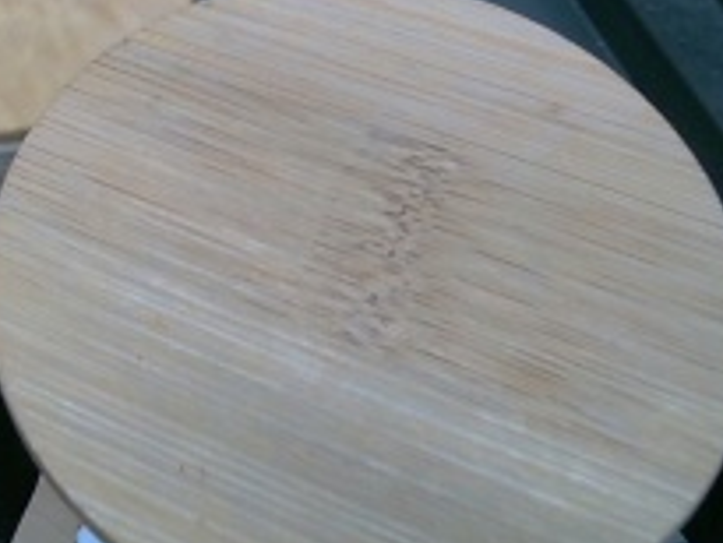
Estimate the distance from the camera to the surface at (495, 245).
7.0cm
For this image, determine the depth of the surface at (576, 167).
7.4cm
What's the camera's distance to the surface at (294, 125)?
7.2cm
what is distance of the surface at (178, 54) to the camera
7.4cm
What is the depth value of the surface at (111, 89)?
7.2cm
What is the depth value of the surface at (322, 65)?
7.5cm
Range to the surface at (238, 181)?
7.0cm
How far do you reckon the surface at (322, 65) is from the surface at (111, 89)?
2.1cm
